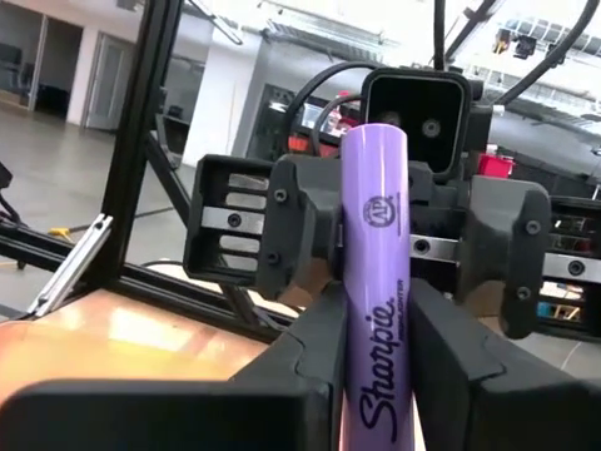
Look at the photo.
How far back from the lens is the purple marker near (374, 271)? Use a full sentence.
Measured from the camera, the purple marker near (374, 271) is 9.7 cm away.
How far away from the viewer does the spot at pixel (218, 202) sit? Use a full sentence.
The spot at pixel (218, 202) has a depth from the camera of 19.3 cm.
What's the distance to the spot at pixel (382, 118) from the camera position? Use a full sentence.
The z-distance from the camera to the spot at pixel (382, 118) is 19.5 cm.
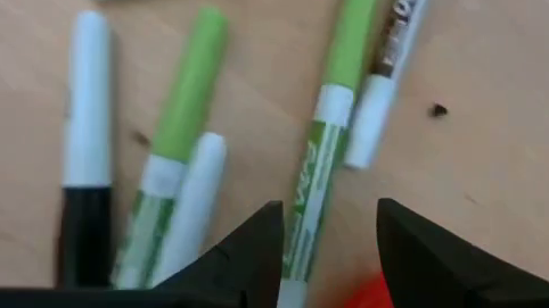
How far back from the lens is the green-and-white marker near (324, 138)? Use a full sentence.
Measured from the camera, the green-and-white marker near (324, 138) is 11.9 cm away.
How far away from the viewer does the spot at pixel (210, 168) sit? Use a full sentence.
The spot at pixel (210, 168) has a depth from the camera of 12.0 cm.
What's the distance to the spot at pixel (21, 297) from the camera position? Use a full sentence.
The z-distance from the camera to the spot at pixel (21, 297) is 3.7 cm.
